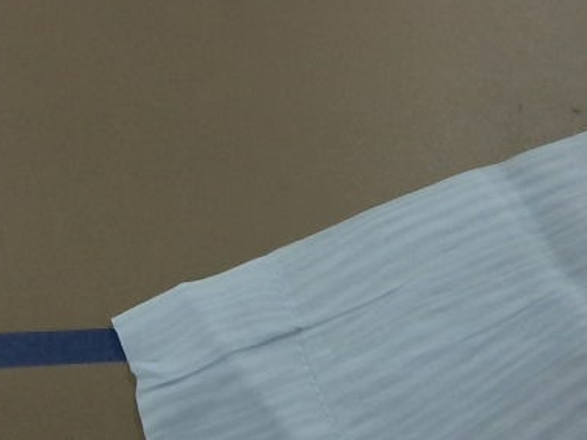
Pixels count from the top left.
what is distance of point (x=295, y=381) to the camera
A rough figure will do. 0.20 m.
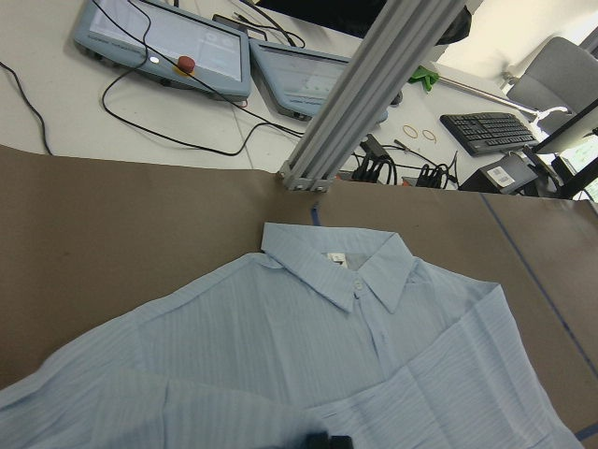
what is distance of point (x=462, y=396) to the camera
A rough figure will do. 0.48 m.
